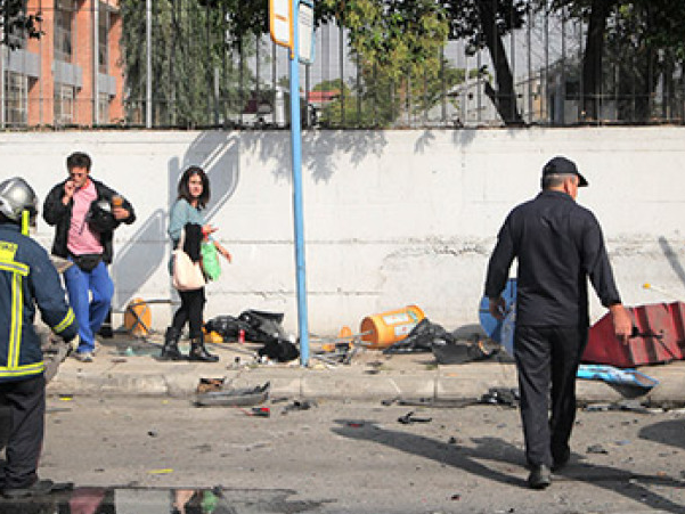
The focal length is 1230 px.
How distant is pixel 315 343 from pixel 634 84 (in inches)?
162

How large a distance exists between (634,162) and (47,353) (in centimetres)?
676

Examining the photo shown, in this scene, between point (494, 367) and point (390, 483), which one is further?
point (494, 367)

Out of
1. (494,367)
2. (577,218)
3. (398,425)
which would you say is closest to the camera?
(577,218)

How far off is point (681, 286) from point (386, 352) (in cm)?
305

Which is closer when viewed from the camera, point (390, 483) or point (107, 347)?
point (390, 483)

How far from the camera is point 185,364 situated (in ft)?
34.1

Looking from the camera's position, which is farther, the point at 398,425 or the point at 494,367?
the point at 494,367

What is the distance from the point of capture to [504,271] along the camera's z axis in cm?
690

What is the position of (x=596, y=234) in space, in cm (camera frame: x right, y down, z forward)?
(140, -13, 682)

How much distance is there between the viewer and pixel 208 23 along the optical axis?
41.3ft

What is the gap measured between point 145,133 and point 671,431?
6.10 metres

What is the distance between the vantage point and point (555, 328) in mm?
6775

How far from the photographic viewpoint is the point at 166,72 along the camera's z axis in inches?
481

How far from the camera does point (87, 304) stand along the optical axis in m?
10.6

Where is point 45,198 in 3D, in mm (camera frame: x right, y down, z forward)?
(-2949, -575, 12079)

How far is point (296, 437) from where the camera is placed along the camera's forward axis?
8.19 meters

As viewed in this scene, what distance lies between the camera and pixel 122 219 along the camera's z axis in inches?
427

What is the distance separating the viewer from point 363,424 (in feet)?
28.4

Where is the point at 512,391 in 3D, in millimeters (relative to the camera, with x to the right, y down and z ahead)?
(1315, 1042, 9602)

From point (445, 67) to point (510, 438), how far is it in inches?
203

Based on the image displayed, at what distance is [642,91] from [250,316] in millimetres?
4513

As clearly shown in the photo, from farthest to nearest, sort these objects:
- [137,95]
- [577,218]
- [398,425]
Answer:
1. [137,95]
2. [398,425]
3. [577,218]
